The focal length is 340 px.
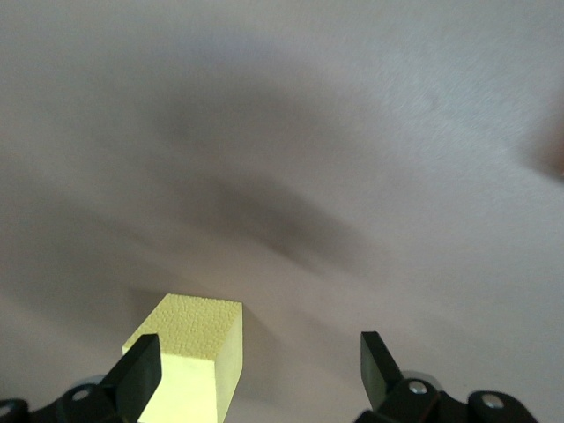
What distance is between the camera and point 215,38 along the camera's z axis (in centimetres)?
19.6

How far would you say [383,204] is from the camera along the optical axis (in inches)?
8.30

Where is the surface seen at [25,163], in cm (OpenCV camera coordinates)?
(-18.6, -3.6, 24.4)

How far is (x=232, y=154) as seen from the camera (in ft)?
0.711

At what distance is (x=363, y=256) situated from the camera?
0.224m

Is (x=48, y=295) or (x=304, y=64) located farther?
(x=48, y=295)

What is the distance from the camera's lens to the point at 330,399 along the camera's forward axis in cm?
26.8

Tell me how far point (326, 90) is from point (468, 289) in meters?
0.155

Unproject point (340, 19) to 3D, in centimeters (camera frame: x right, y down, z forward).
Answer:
(3.1, -10.4, 18.3)

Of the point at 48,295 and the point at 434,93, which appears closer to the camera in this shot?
the point at 434,93

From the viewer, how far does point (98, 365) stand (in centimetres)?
29.9

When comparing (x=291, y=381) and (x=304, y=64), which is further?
(x=291, y=381)

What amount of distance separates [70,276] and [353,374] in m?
0.236

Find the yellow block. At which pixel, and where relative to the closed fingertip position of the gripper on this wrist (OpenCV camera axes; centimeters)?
(190,352), offset (-4.5, 2.4, 4.0)

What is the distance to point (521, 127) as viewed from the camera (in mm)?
185

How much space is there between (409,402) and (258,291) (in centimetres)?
15.9

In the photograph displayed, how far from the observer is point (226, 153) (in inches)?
8.55

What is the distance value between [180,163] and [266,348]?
0.152 m
